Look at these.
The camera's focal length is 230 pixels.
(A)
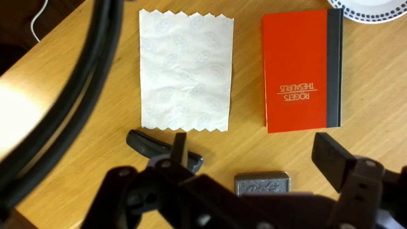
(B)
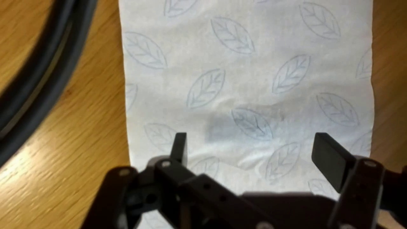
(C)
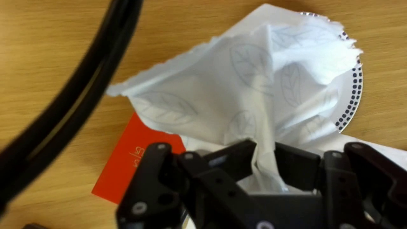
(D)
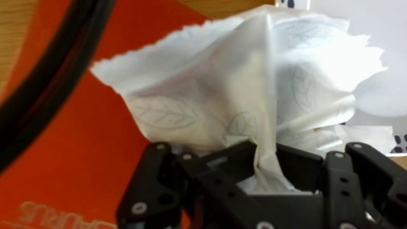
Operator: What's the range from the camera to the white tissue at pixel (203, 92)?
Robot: Depth: 14.6cm.
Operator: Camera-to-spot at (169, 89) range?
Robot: The depth is 14.3cm.
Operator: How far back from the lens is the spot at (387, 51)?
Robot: Roughly 22.0cm from the viewpoint.
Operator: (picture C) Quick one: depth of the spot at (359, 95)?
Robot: Around 47.8cm.
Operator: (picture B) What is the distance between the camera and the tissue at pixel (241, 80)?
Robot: About 18.4cm from the camera.
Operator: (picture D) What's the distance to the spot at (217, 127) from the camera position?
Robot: I'd estimate 14.5cm.
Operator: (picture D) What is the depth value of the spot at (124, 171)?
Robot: Its depth is about 14.5cm.
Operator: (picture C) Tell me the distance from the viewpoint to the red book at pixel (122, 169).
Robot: Looks like 37.2cm.
